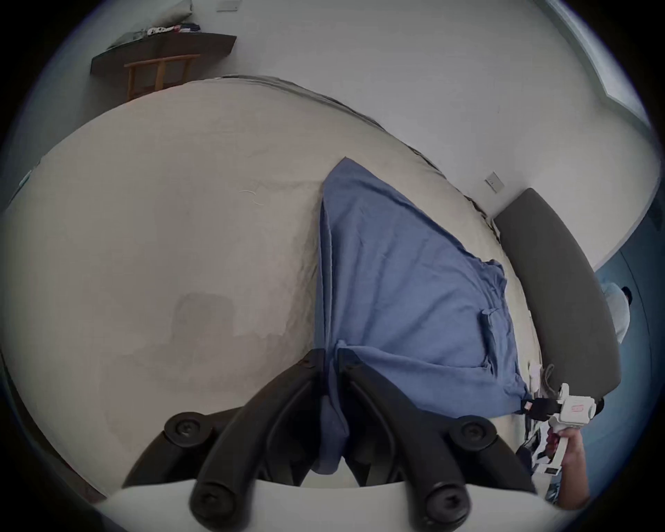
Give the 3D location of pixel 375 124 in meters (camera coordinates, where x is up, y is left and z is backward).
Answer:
(0.838, -0.250, -0.946)

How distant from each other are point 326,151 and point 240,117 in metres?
0.229

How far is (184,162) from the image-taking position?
208mm

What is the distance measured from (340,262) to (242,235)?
11.7 cm

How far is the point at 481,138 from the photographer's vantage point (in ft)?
2.762

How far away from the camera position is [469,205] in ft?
3.383

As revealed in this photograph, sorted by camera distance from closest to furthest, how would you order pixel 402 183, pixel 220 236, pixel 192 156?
pixel 220 236, pixel 192 156, pixel 402 183

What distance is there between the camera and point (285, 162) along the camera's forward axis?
0.309m

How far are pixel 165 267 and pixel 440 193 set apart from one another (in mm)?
904

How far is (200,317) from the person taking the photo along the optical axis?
14.0 cm

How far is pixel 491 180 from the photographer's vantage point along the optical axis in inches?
40.75

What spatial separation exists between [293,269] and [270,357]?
0.309ft

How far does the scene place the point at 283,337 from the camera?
0.167 meters

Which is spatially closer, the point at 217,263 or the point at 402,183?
the point at 217,263

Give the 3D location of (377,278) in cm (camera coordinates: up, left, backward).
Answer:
(-1.5, -5.6, -24.5)

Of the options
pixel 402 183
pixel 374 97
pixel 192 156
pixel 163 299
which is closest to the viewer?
pixel 163 299

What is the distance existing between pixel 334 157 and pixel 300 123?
7.10 inches

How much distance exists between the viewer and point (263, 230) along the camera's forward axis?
216 millimetres

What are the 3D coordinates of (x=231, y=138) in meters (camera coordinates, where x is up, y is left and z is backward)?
(0.237, 0.186, -0.282)

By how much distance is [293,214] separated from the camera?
250 mm

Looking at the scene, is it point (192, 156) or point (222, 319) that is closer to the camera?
point (222, 319)

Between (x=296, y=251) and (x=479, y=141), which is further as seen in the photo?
(x=479, y=141)

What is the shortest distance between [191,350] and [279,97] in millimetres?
821
